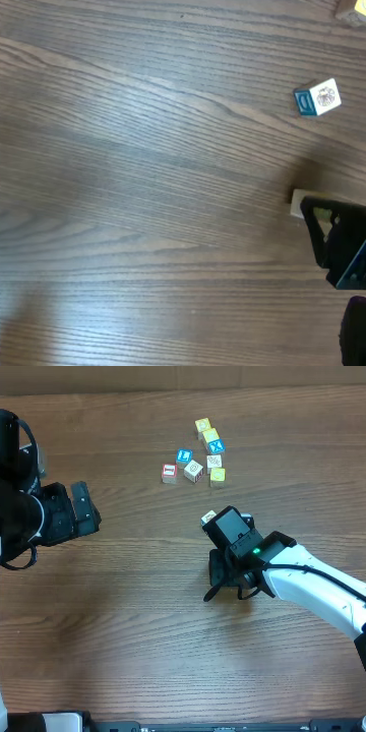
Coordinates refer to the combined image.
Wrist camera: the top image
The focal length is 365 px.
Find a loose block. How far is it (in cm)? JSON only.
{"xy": [317, 99], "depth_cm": 37.6}
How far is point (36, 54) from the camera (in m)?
0.345
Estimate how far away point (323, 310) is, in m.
0.466
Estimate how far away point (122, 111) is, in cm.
37.1
